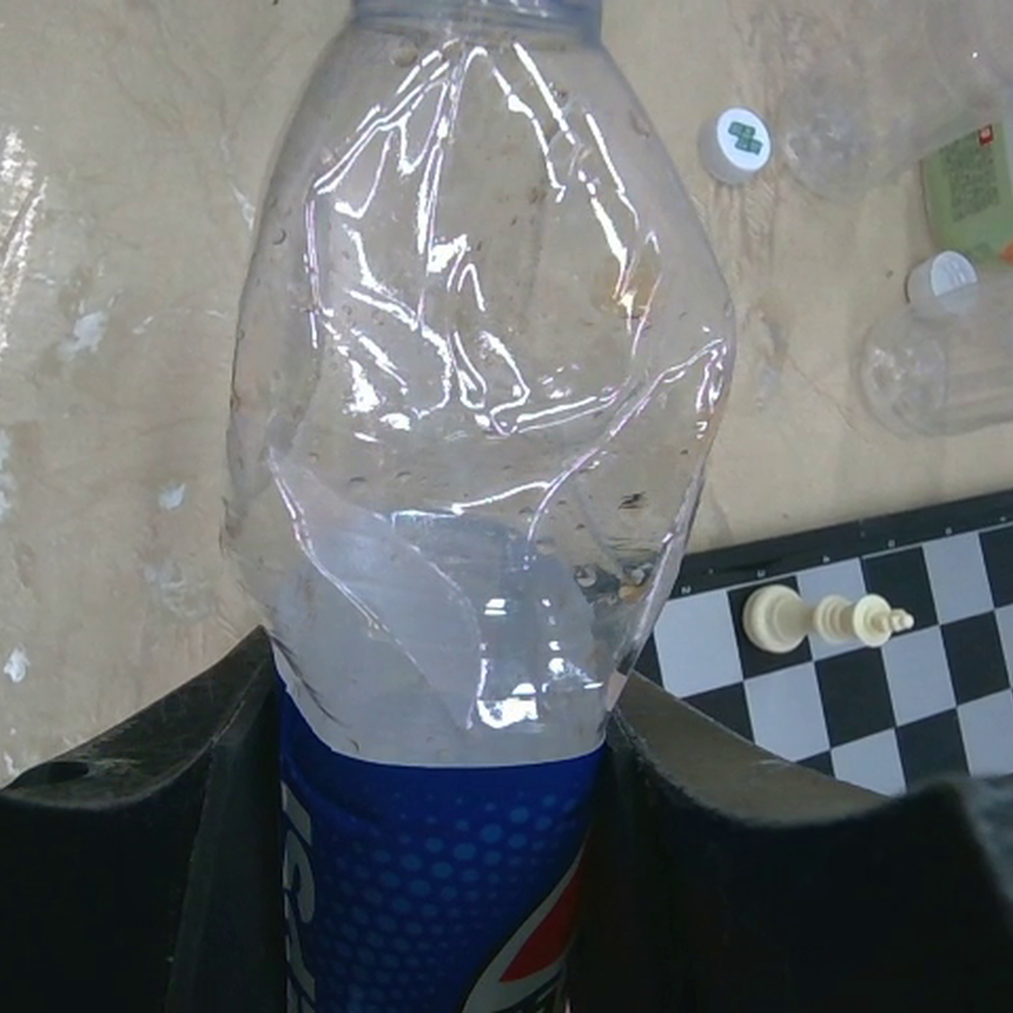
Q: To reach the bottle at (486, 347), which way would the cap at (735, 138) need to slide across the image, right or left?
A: left
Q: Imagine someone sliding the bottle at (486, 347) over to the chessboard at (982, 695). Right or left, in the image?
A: right
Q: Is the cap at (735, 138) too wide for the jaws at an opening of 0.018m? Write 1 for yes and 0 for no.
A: 1
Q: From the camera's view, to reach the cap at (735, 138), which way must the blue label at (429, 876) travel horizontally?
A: right
